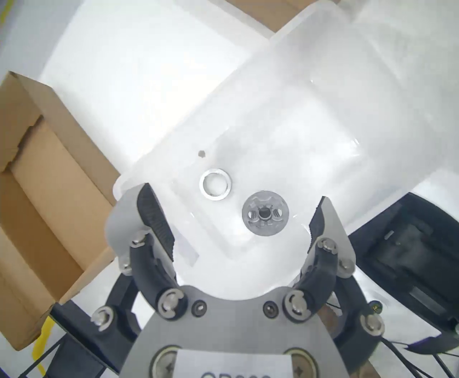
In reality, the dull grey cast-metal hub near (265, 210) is 0.055 m wide.
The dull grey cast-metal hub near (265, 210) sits 0.204 m from the camera.
